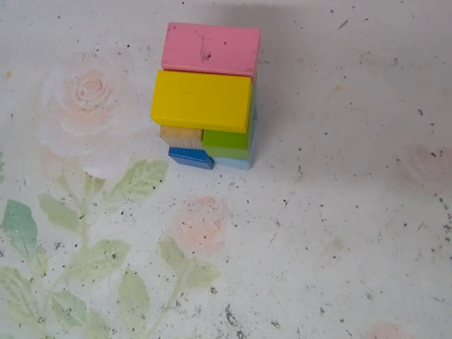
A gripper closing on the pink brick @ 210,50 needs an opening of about 29 millimetres.
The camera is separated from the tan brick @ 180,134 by 230 millimetres.
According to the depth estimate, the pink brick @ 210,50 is 218 millimetres from the camera.
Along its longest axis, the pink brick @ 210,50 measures 60 millimetres.
